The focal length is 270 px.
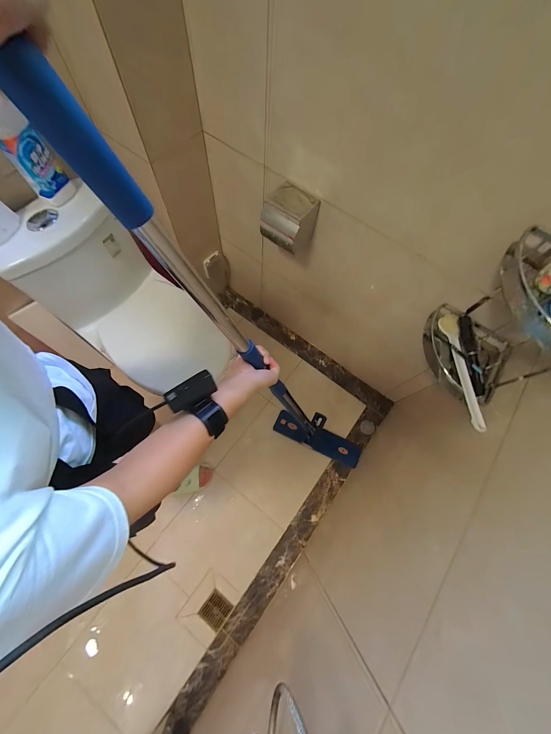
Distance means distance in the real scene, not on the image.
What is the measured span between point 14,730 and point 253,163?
6.061 ft

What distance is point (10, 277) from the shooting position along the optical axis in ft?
2.19

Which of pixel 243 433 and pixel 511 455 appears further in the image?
pixel 243 433

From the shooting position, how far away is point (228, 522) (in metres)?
1.10

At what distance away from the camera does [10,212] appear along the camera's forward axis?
651 millimetres

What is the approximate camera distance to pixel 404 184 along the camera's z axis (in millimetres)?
650

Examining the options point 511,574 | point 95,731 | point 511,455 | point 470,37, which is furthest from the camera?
point 95,731

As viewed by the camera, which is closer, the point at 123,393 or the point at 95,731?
the point at 123,393

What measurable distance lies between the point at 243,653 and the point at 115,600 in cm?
50.1

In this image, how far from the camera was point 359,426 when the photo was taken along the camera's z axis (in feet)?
4.08

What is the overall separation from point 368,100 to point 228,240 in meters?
0.69

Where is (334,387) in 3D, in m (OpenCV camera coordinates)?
(0.286, 0.099, 1.291)

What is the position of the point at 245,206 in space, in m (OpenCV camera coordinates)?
(-0.100, -0.539, 0.892)

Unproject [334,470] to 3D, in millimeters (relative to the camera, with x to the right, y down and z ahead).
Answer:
(261, 462, 1182)

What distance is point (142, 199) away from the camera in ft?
0.72

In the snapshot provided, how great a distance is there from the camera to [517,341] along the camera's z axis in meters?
0.70

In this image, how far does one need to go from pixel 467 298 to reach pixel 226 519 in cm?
116.1

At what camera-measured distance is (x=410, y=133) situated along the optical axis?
1.797 ft

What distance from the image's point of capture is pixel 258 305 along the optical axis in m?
1.35

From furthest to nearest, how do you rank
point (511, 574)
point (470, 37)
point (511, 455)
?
1. point (511, 455)
2. point (511, 574)
3. point (470, 37)

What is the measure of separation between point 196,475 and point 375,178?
1199 millimetres

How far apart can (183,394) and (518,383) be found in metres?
0.73

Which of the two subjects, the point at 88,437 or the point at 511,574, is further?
the point at 511,574
